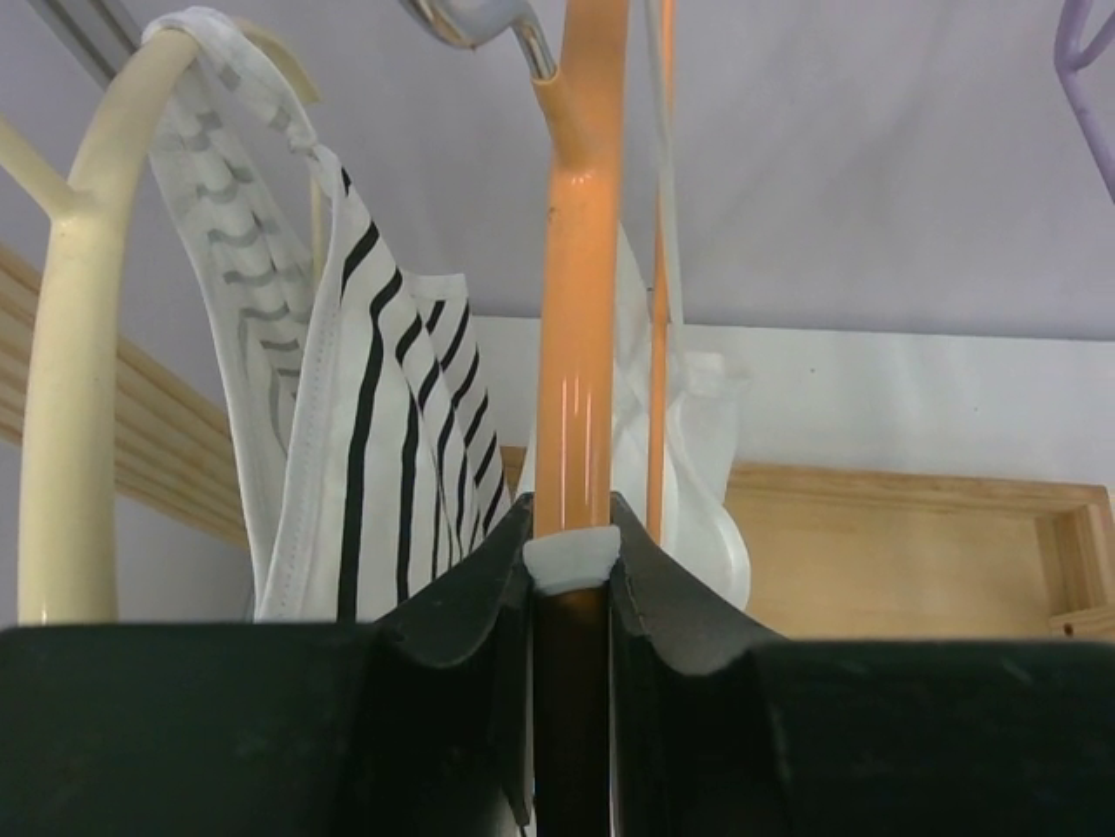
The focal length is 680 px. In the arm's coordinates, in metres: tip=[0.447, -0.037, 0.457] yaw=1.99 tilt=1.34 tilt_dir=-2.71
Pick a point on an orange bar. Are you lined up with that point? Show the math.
Orange bar: at (586, 445)
Going straight down, the gripper lands at: (570, 507)
Error right in the image ≈ 0.006 m
Error up in the image ≈ -0.007 m (measured parallel to the ground, though from here the point appears above the landing spot)
Image right, in the arm's axes = (cos(yaw), sin(yaw)) = (cos(1.99), sin(1.99)) = (-0.407, 0.913)
Image up, in the arm's axes = (-sin(yaw), cos(yaw)) = (-0.913, -0.407)
Move = error right × image right + error up × image up = 0.006 × (-0.407, 0.913) + (-0.007) × (-0.913, -0.407) = (0.004, 0.008) m
Goal = tip + move = (0.447, -0.037) + (0.004, 0.008) = (0.451, -0.029) m
Length of the move = √(0.004² + 0.008²) = 0.009 m
Lined up (within 0.02 m)? 0.009 < 0.02, so yes
